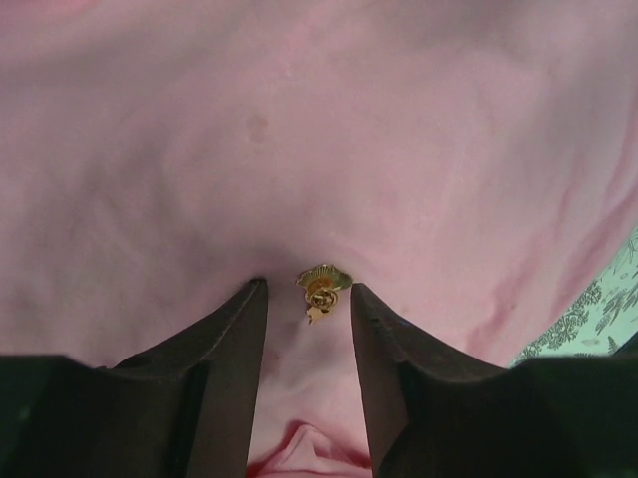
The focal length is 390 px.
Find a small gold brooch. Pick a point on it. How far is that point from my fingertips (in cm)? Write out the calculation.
Where the fingertips would meet: pixel (307, 290), depth ≈ 14.9 cm
Small gold brooch: pixel (324, 279), depth ≈ 15.4 cm
Forward = object depth - fingertip depth = 15.4 - 14.9 = 0.5 cm
Right of the fingertips ≈ 0.7 cm
Down from the fingertips ≈ -0.4 cm
Distance = √(forward² + right² + down²) = √(0.5² + 0.7² + (-0.4)²) = 0.9 cm
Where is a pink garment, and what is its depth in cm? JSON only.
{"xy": [437, 148], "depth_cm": 15.0}
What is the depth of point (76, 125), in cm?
10.7
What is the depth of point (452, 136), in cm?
15.0
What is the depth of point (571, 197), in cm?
18.5
